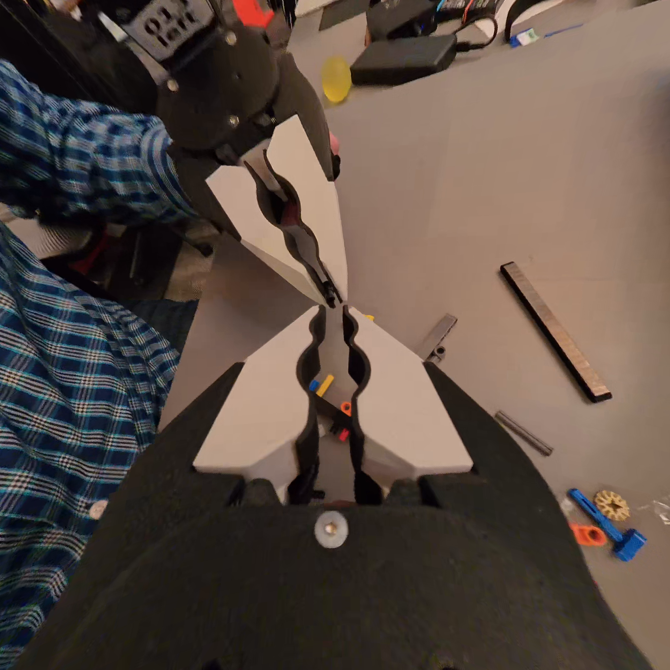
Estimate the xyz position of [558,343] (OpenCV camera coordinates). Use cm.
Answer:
(13.6, 0.5, 17.0)

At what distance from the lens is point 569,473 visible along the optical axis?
0.151 m

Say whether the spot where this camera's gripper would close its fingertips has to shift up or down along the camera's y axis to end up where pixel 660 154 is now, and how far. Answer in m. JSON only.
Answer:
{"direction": "up", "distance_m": 0.115}

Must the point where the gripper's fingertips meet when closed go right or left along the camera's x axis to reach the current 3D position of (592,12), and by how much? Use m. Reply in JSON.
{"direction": "right", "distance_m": 0.277}

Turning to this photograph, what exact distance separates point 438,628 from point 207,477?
4.9cm

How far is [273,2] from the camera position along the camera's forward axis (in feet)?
4.498

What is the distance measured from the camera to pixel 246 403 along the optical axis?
7.9cm

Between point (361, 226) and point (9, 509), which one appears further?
point (361, 226)

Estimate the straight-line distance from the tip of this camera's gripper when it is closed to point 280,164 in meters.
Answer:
0.084

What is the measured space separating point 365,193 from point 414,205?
56mm

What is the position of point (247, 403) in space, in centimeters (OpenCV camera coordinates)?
(-2.5, 1.9, 7.9)

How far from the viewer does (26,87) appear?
26.7 cm

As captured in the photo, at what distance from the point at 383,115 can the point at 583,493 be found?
391 mm

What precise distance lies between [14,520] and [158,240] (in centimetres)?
179.7

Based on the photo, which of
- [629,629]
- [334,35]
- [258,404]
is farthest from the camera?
[334,35]

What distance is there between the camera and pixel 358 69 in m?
0.377

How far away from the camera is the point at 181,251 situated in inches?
62.11

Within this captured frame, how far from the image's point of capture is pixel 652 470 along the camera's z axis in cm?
14.1

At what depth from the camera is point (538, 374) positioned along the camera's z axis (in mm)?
174

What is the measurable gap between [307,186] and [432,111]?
251 millimetres

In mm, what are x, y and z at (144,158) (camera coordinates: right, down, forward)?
(-185, -171, 273)

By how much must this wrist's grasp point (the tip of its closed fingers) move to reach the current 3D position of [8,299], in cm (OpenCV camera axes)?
(-20.9, -0.8, 2.7)

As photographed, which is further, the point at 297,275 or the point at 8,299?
the point at 8,299

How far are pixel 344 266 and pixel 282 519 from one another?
130mm

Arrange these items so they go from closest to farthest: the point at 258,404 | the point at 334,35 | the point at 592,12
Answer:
the point at 258,404 → the point at 592,12 → the point at 334,35

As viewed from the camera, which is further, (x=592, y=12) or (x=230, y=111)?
(x=592, y=12)

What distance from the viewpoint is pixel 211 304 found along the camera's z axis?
0.298 meters
